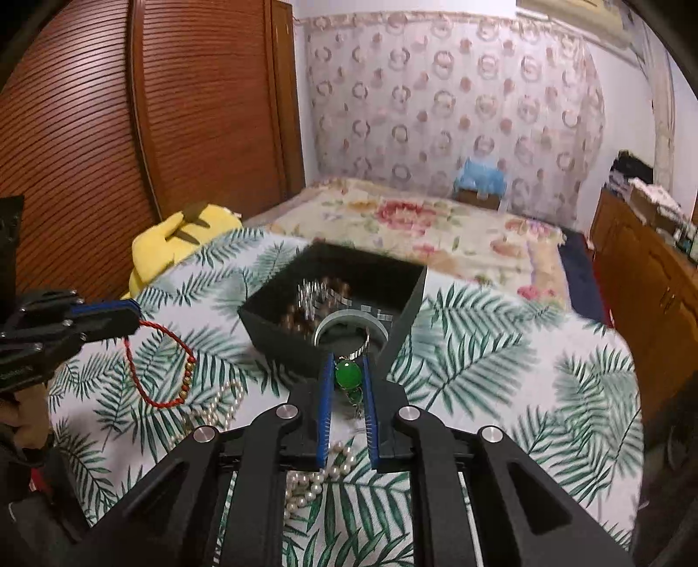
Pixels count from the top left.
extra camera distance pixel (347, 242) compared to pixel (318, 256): 63cm
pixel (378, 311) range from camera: 28cm
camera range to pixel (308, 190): 134cm
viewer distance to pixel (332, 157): 210cm
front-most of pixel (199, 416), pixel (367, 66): Pixel (199, 416)
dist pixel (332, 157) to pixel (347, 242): 154cm
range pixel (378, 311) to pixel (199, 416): 21cm
